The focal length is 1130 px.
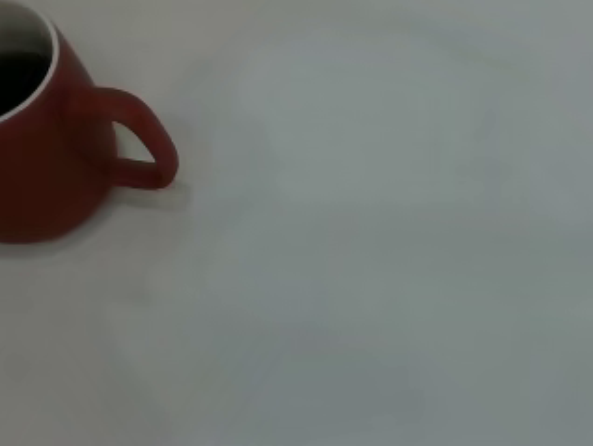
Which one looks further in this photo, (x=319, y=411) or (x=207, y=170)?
(x=207, y=170)

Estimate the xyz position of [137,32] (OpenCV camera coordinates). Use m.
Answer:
(-0.087, -0.105, 0.655)

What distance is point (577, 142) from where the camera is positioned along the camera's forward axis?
58.9 centimetres

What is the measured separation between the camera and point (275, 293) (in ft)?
1.821

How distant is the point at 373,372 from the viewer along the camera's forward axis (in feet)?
1.726

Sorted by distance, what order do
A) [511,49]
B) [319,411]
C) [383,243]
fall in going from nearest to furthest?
1. [319,411]
2. [383,243]
3. [511,49]

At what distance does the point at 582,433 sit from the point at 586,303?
0.069 metres

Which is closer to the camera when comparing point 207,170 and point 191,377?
point 191,377

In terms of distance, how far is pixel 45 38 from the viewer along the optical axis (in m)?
0.551

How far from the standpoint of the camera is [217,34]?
2.131ft

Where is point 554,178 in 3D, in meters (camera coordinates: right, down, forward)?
(0.132, -0.023, 0.578)

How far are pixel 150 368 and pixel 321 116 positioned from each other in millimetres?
167

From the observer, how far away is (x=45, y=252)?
58.0cm

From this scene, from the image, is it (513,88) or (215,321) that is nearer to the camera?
(215,321)

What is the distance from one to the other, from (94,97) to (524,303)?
222 mm

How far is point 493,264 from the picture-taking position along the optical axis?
553 millimetres

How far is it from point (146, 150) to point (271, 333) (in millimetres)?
126

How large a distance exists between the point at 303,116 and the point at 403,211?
0.081 m

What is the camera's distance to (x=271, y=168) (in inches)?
23.48

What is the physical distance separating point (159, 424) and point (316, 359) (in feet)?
0.255

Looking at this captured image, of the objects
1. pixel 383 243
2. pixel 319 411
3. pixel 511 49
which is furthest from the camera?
pixel 511 49

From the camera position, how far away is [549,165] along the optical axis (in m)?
0.583

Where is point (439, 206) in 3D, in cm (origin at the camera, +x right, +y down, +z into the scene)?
(7.2, -0.9, 57.5)
